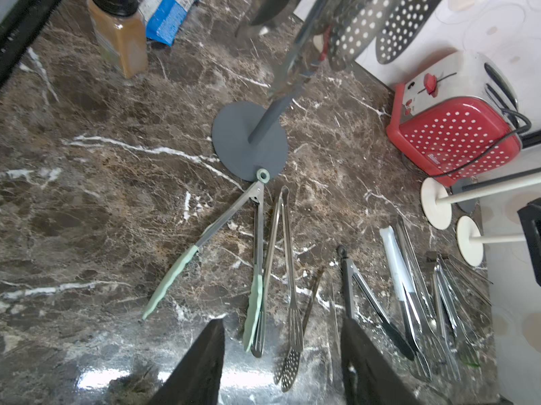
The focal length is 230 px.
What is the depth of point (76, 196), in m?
0.271
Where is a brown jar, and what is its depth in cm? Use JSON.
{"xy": [117, 19], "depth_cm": 24.5}
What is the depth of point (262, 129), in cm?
35.0
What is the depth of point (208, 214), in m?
0.338
